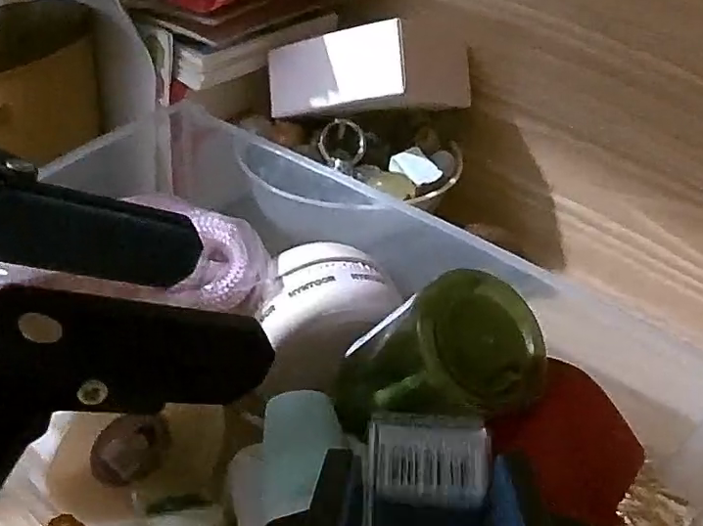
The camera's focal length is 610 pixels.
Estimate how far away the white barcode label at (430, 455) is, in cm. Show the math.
Physical span ≈ 1.7 cm
Edge pixels: (430, 421), (430, 503)
Span in pixels = 503 − 421 = 82 px
Distance = focal length × physical span / span in pixels = 610 × 1.7 / 82 = 12.6 cm
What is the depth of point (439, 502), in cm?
11.8
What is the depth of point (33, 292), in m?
0.079
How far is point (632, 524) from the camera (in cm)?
13.5
